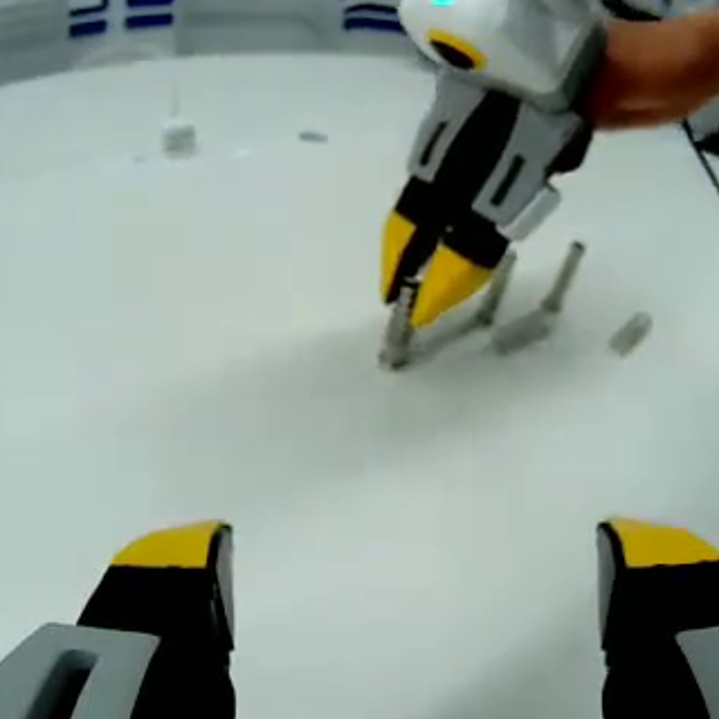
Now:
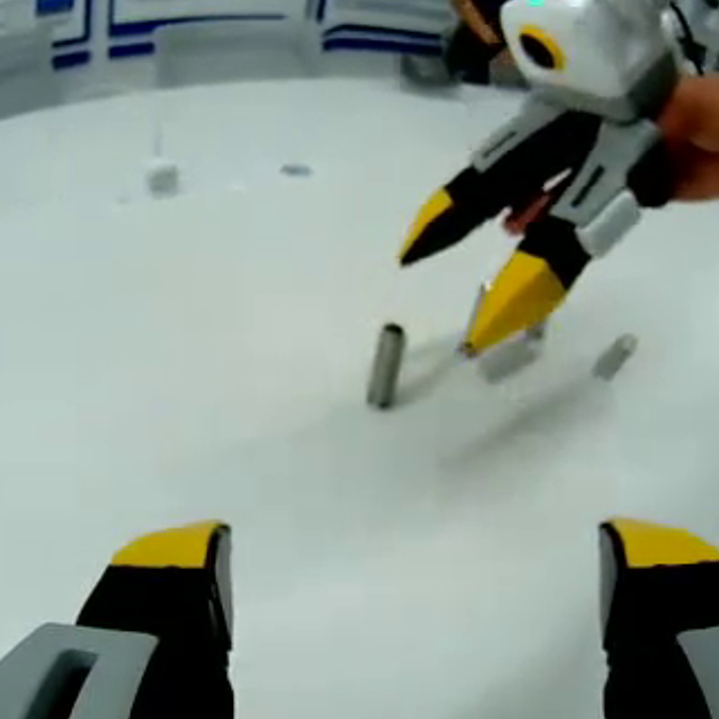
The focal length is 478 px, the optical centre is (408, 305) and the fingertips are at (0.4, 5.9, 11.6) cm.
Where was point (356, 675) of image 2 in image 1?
[351, 655]
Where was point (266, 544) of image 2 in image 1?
[266, 512]
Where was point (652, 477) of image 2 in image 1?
[662, 461]
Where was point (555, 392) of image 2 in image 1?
[567, 368]
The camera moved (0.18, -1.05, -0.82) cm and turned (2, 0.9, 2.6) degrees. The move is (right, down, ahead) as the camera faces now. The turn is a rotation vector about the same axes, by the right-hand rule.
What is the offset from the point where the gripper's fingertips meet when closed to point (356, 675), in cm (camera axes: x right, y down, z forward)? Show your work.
In image 1: (351, 655)
Lens distortion: too large to triangulate
Estimated depth: about 15.4 cm
Right of the camera: about -2.2 cm
Down from the camera: about 15.3 cm
From the fingertips = (right, down, depth) - fingertips = (-2.2, 15.3, 15.4) - (0.4, 5.9, 11.6) = (-2.6, 9.4, 3.8) cm
Between the fingers? no
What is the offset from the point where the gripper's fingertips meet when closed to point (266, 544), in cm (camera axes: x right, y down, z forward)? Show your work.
In image 1: (266, 512)
Lens distortion: too large to triangulate
Estimated depth: about 19.8 cm
Right of the camera: about -6.7 cm
Down from the camera: about 11.3 cm
From the fingertips = (right, down, depth) - fingertips = (-6.7, 11.3, 19.8) - (0.4, 5.9, 11.6) = (-7.1, 5.4, 8.2) cm
Between the fingers? no
